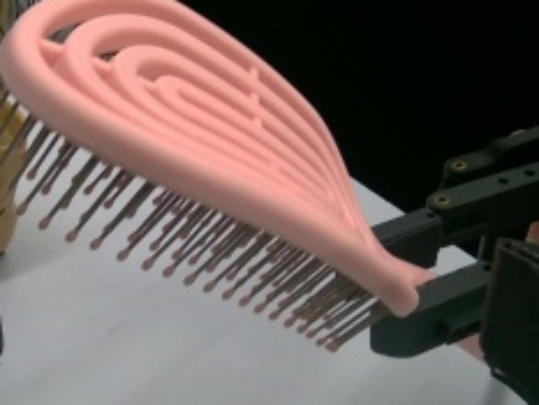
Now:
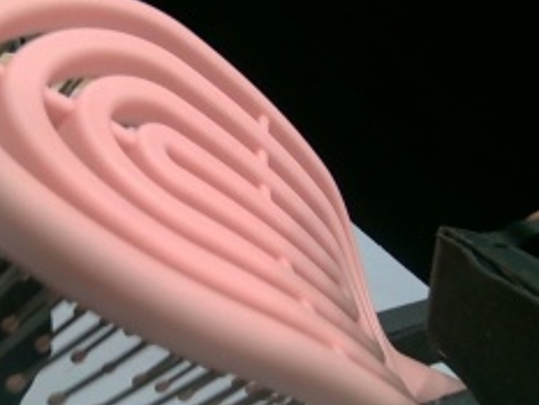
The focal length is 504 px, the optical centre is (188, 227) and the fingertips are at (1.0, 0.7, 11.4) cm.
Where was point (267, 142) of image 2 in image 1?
[257, 87]
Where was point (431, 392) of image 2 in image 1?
[420, 279]
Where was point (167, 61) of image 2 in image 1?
[174, 32]
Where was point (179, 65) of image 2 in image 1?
[183, 35]
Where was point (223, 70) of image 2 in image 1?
[218, 36]
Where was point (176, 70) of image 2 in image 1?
[181, 38]
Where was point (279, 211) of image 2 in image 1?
[270, 135]
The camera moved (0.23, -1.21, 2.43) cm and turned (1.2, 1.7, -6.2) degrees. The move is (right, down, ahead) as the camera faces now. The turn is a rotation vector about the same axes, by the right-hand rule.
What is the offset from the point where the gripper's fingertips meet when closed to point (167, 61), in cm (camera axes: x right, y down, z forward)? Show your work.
Match in image 1: (174, 32)
Lens distortion: small
Corrected for the turn = (174, 32) rotated by (-1.2, -1.7, 6.2) degrees = (180, 43)
Parallax in y = 43 − 61 = -18 px
Pixels from centre = 43 − 227 = -184 px
Depth = (focal length × move down − pixels from centre × move ahead) / parallax = (504 × (-1.21) − (-184) × 2.43) / (-18) = (-609.84 − (-447.12)) / (-18) = -162.72 / (-18) = 9.0 cm
Right of the camera = (x − centre x) × depth / focal length = (167 − 188) × 9.0 / 504 = -0.4 cm
Down from the camera = (y − centre y) × depth / focal length = (61 − 227) × 9.0 / 504 = -3.0 cm
From the fingertips = (right, down, depth) − fingertips = (-0.4, -3.0, 9.0) − (1.0, 0.7, 11.4) = (-1.4, -3.7, -2.4) cm
Would the fingertips close on that exact spot? no
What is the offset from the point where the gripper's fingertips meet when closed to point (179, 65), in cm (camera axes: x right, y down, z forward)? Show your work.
Match in image 1: (183, 35)
Lens distortion: small
Corrected for the turn = (183, 35) rotated by (-1.2, -1.7, 6.2) degrees = (188, 47)
Parallax in y = 47 − 65 = -18 px
Pixels from centre = 47 − 227 = -180 px
Depth = (focal length × move down − pixels from centre × move ahead) / parallax = (504 × (-1.21) − (-180) × 2.43) / (-18) = (-609.84 − (-437.4)) / (-18) = -172.44 / (-18) = 9.6 cm
Right of the camera = (x − centre x) × depth / focal length = (179 − 188) × 9.6 / 504 = -0.2 cm
Down from the camera = (y − centre y) × depth / focal length = (65 − 227) × 9.6 / 504 = -3.1 cm
From the fingertips = (right, down, depth) − fingertips = (-0.2, -3.1, 9.6) − (1.0, 0.7, 11.4) = (-1.2, -3.8, -1.8) cm
Would the fingertips close on that exact spot? no
